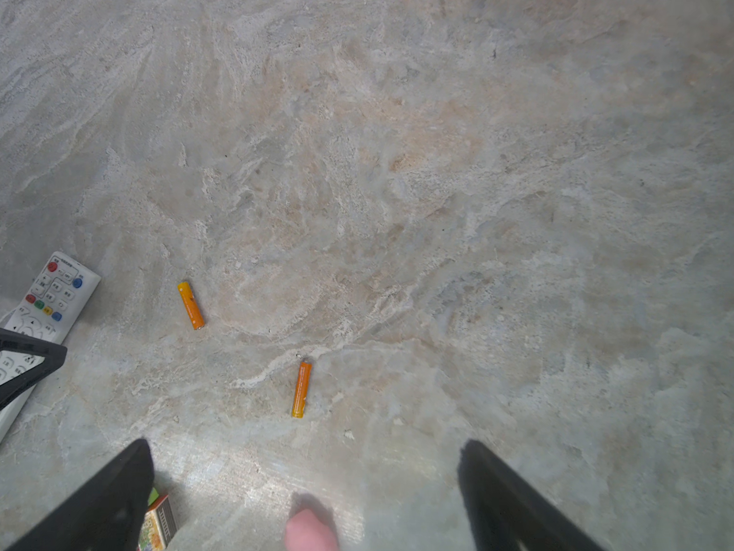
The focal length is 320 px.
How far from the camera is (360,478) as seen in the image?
272 millimetres

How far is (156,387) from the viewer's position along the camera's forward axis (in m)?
0.262

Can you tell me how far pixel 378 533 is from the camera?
26.8cm

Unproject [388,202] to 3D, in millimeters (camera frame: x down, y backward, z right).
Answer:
(-65, -313, 16)

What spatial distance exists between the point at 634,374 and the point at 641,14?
321 millimetres

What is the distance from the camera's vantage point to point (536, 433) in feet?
0.966

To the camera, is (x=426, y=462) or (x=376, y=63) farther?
(x=376, y=63)

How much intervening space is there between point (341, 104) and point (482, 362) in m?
0.263

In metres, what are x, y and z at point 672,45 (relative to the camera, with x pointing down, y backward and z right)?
(-0.204, -0.366, 0.281)

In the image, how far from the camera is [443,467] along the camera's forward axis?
0.281 metres

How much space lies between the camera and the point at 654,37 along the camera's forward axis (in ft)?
1.201

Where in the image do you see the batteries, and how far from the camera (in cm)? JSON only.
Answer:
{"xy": [301, 389], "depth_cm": 27.0}

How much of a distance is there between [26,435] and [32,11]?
440mm

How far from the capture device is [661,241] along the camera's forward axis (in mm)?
332

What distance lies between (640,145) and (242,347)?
402 millimetres

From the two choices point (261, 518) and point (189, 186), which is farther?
point (189, 186)

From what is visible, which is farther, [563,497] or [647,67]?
[647,67]

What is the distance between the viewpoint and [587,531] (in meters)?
0.287
